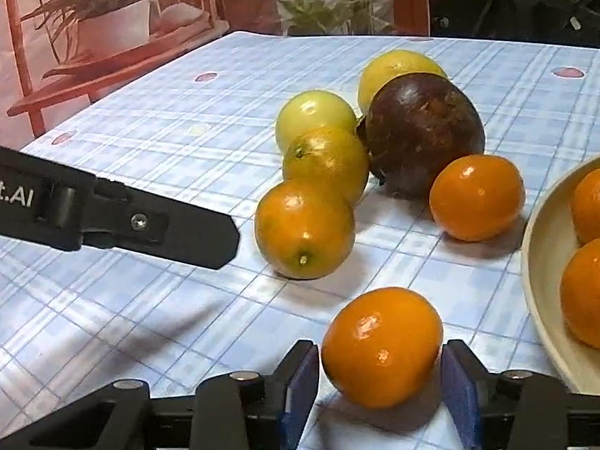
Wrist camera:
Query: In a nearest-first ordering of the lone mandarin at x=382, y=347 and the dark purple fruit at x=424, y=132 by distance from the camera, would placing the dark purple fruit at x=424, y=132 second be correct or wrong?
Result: Correct
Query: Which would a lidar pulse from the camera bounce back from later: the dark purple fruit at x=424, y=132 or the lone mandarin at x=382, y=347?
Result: The dark purple fruit
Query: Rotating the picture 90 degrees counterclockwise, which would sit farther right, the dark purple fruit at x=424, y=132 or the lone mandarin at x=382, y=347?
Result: The lone mandarin
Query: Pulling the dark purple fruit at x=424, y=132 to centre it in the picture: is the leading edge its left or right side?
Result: Left
